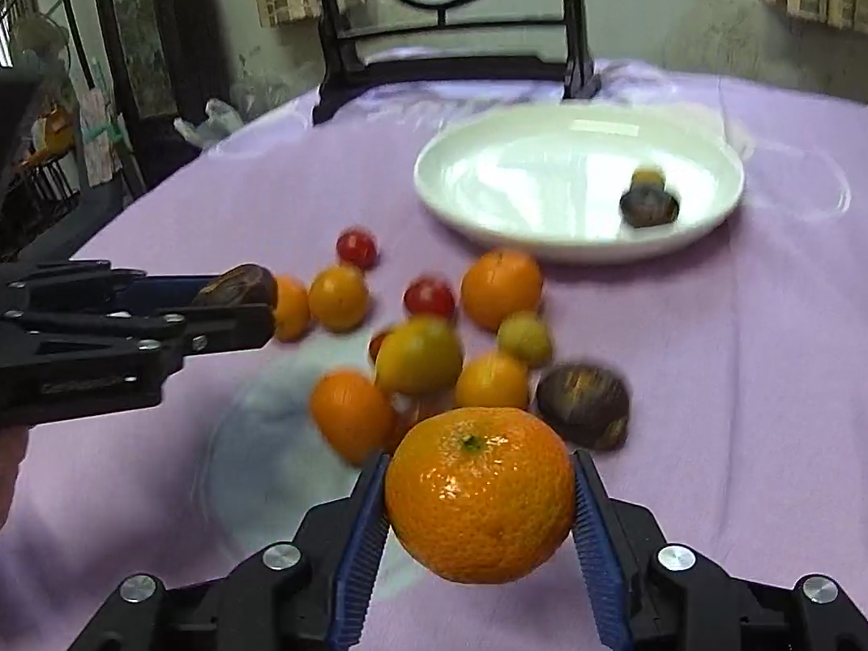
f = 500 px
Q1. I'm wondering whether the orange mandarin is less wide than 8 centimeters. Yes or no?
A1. Yes.

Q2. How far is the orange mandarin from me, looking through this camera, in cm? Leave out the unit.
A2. 10

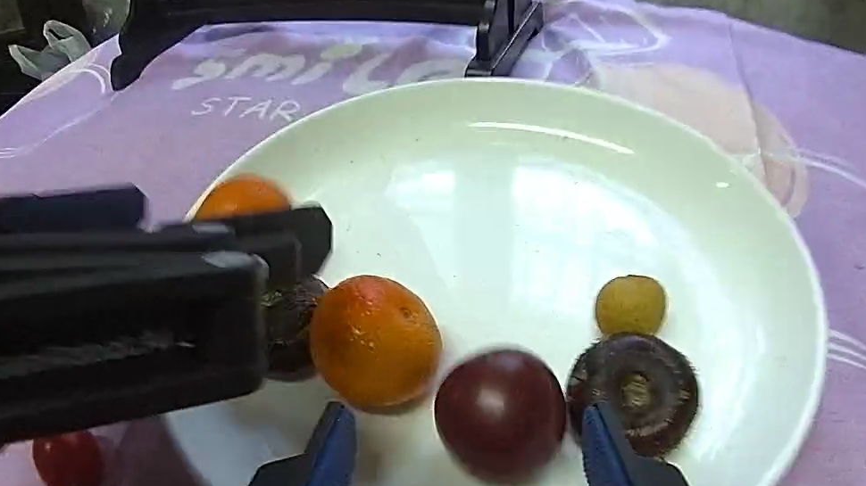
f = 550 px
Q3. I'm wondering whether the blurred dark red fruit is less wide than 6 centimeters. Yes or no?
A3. Yes.

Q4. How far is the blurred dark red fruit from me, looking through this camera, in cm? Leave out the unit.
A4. 14

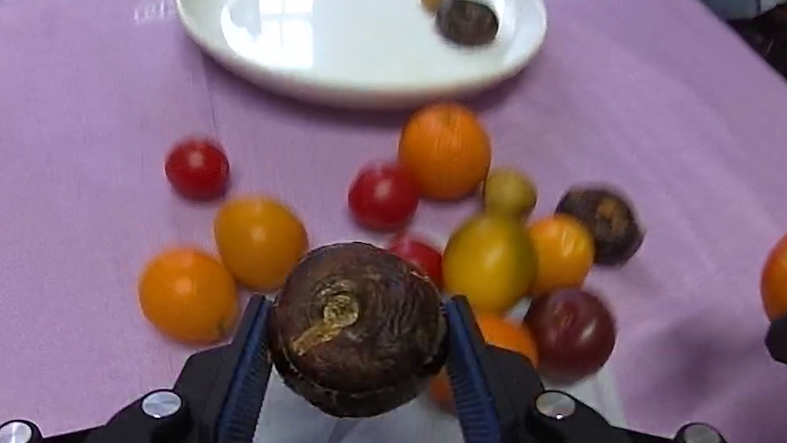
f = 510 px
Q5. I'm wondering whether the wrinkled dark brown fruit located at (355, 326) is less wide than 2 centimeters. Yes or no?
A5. No.

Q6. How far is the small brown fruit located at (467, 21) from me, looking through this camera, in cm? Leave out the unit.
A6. 32

